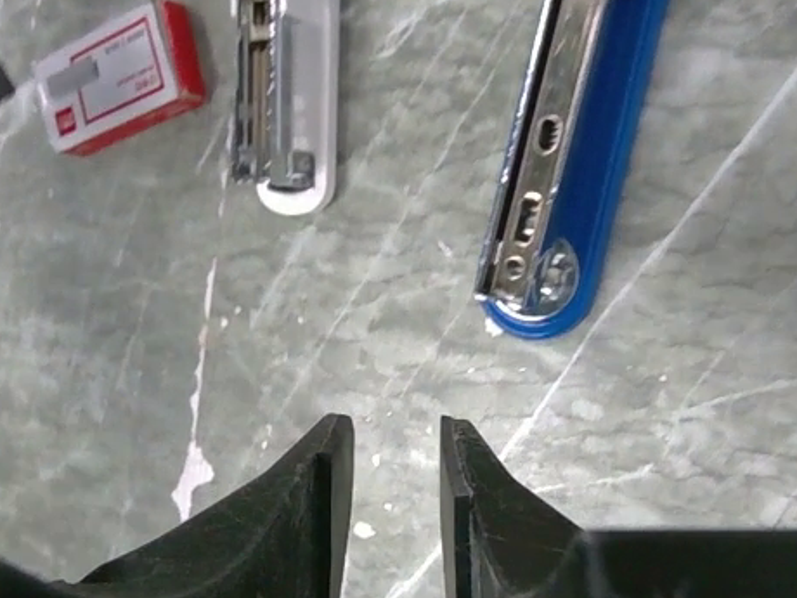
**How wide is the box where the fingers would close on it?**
Around 4.1 cm

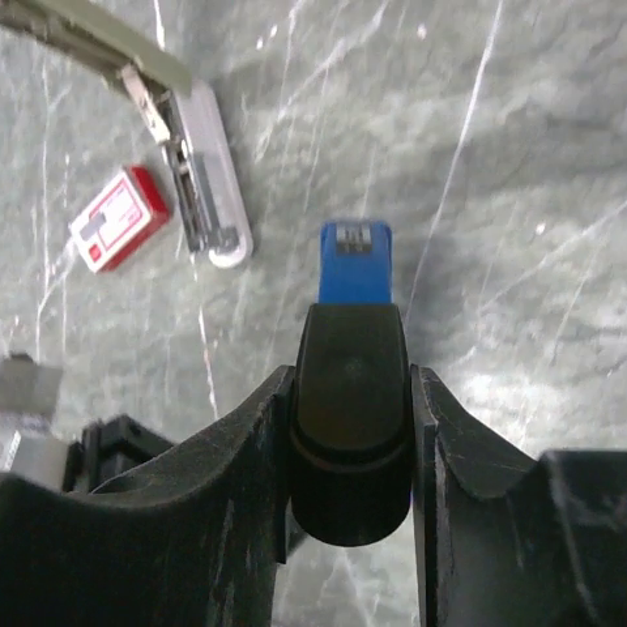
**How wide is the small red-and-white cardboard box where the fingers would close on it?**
Around 4.1 cm

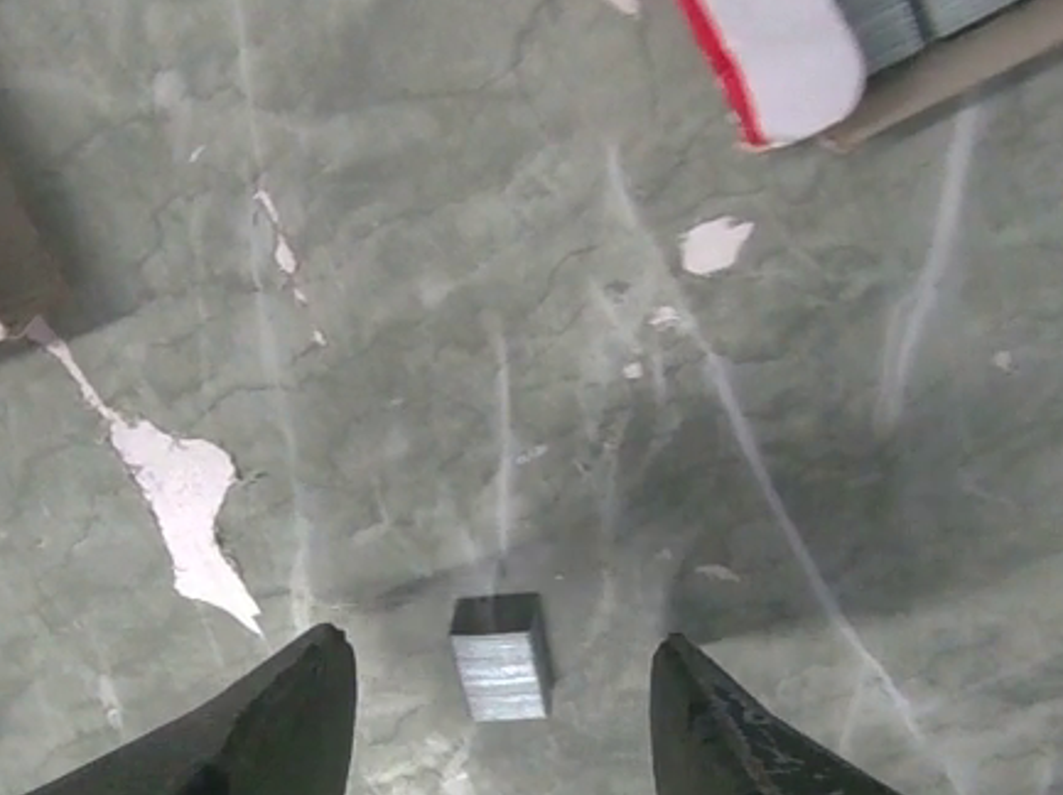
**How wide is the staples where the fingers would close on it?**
Around 1.5 cm

